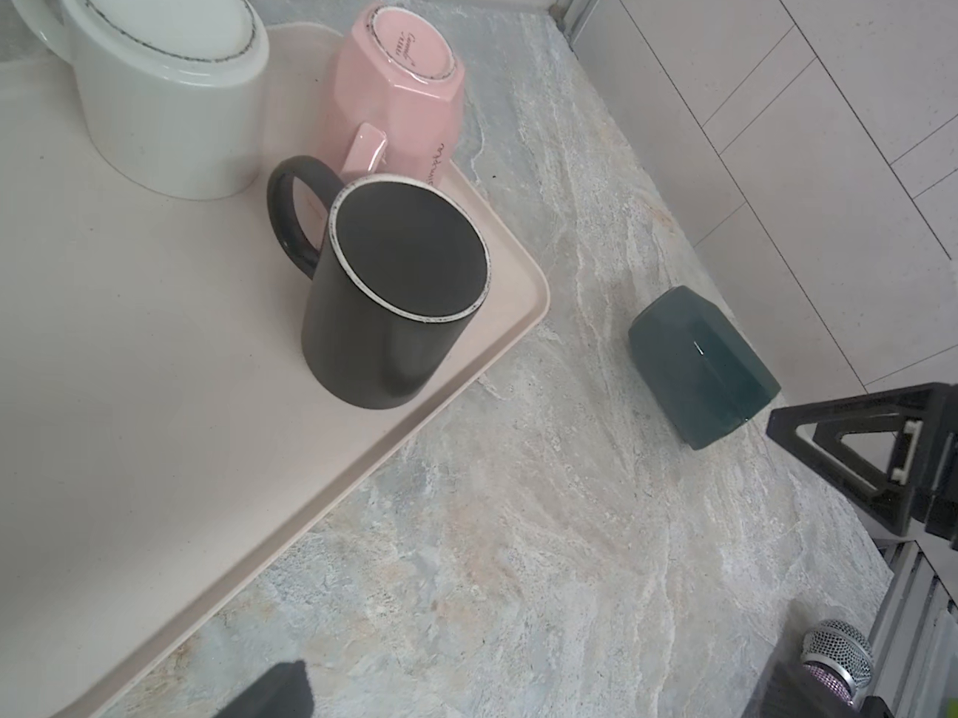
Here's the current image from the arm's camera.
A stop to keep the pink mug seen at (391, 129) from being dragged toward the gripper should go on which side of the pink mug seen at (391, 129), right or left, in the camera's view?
Right.
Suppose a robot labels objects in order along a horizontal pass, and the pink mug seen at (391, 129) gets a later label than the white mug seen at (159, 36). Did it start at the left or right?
Left.
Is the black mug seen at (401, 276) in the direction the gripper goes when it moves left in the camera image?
Yes.
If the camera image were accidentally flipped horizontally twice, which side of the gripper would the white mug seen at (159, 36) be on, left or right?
Left.
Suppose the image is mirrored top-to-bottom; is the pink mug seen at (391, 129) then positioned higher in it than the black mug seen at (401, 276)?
No.
